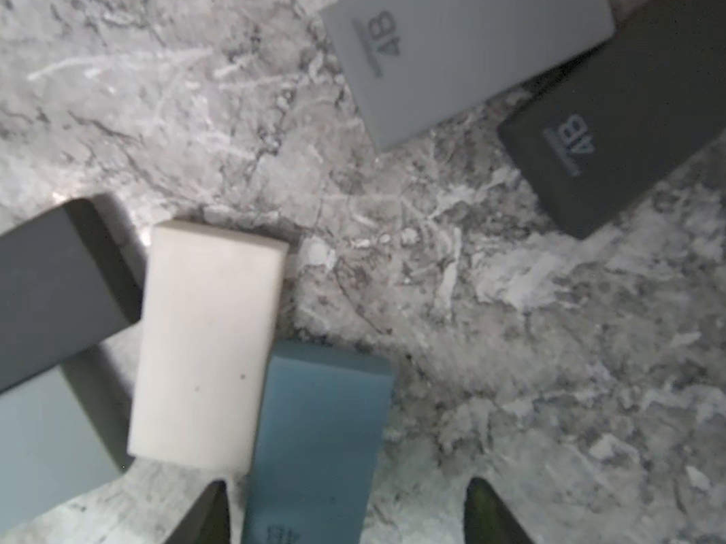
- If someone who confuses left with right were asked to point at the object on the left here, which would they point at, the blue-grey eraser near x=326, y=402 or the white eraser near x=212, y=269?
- The blue-grey eraser.
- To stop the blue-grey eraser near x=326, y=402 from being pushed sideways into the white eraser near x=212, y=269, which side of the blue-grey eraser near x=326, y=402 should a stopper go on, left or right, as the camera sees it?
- Left.
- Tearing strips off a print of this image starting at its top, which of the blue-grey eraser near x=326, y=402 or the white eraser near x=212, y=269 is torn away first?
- The white eraser.
